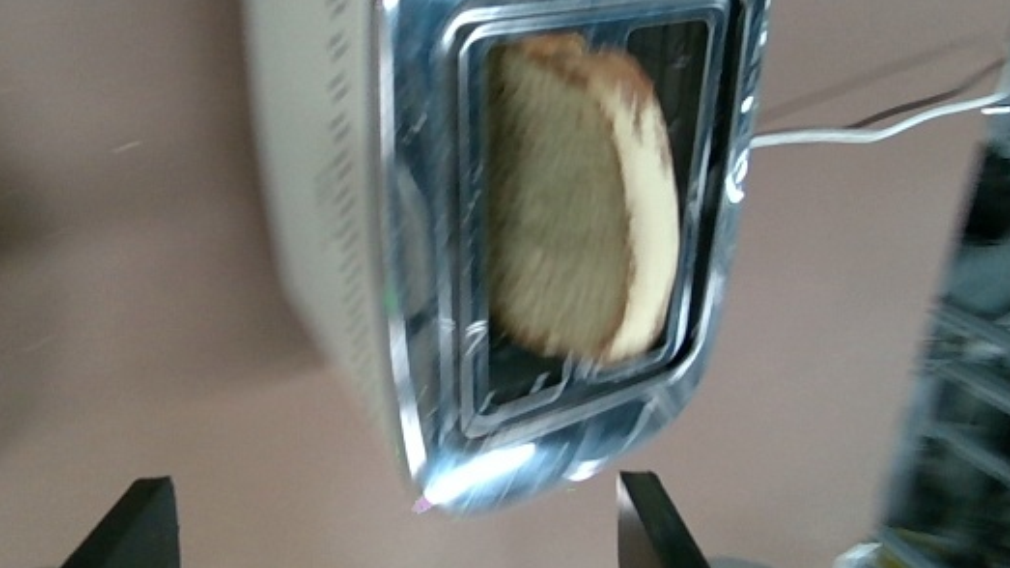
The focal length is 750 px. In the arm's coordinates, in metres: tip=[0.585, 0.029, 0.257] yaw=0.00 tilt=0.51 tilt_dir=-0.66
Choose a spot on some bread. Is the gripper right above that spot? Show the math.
Bread: pixel (584, 211)
Going straight down, the gripper lands at: (215, 150)
Offset right in the image ≈ 0.078 m
Offset up in the image ≈ 0.032 m (measured in the arm's xy plane; from this camera angle, the point appears below the landing spot)
Image right, in the arm's axes = (cos(yaw), sin(yaw)) = (cos(0.00), sin(0.00)) = (1.000, 0.000)
Image up, in the arm's axes = (-sin(yaw), cos(yaw)) = (0.000, 1.000)
Move = offset right × image right + offset up × image up = 0.078 × (1.000, 0.000) + 0.032 × (0.000, 1.000) = (0.078, 0.032) m
Target = tip + move = (0.585, 0.029) + (0.078, 0.032) = (0.663, 0.061) m
Length of the move = √(0.078² + 0.032²) = 0.084 m
Lined up (within 0.02 m)? 0.084 ≥ 0.02, so no
